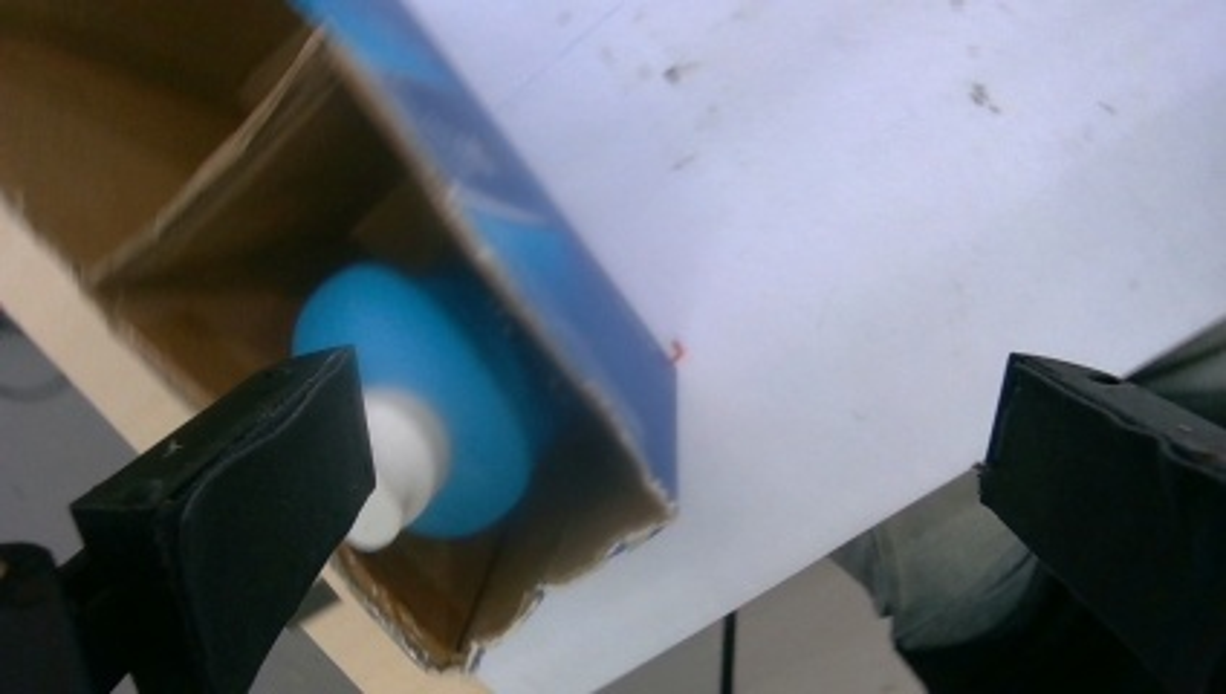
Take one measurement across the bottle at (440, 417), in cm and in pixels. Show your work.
Physical size: about 8.0 cm
Edges: (397, 270), (475, 531)
Size in the image = sqrt((475 - 397)^2 + (531 - 270)^2) = 272 px
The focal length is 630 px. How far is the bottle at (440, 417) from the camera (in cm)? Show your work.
Distance from the camera = focal length * physical size / size in the image = 630 * 8.0 / 272 = 18.5 cm
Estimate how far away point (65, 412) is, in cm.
113.6
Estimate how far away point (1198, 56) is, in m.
0.284
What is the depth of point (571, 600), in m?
0.370
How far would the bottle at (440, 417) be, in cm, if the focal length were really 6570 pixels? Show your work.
Distance from the camera = focal length * physical size / size in the image = 6570 * 8.0 / 272 = 193.2 cm
